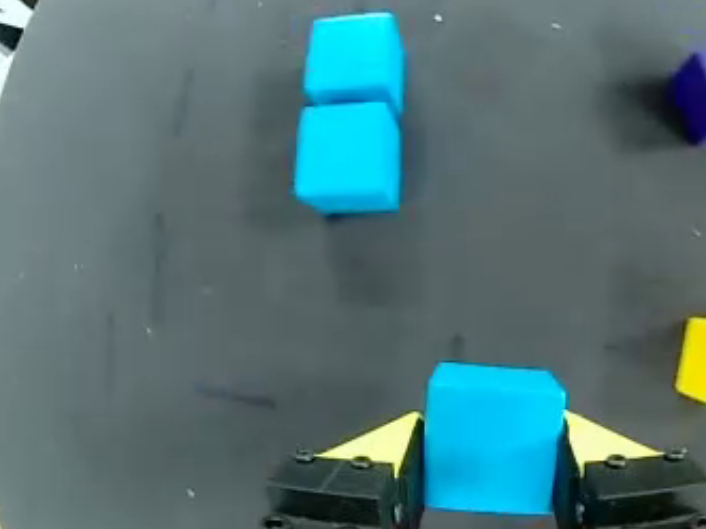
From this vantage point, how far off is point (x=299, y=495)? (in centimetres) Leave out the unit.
7.1
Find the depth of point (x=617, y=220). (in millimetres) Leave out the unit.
143
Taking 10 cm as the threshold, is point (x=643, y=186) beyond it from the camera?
yes
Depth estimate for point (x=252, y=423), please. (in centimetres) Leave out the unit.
17.3
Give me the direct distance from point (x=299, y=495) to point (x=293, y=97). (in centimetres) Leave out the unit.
15.6
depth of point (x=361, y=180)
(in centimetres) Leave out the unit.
13.9
